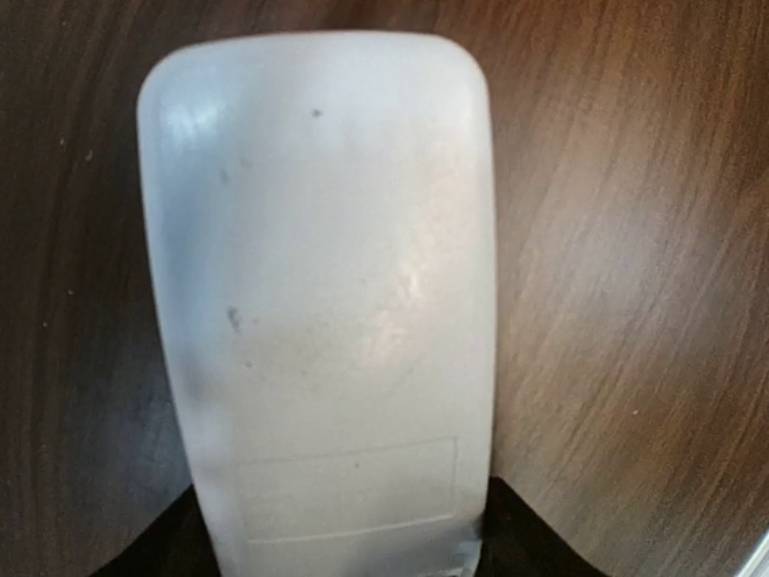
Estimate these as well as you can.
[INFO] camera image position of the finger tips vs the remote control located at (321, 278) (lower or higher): lower
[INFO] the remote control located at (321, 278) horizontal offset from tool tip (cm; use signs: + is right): -0.4
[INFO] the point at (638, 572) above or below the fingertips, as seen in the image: below
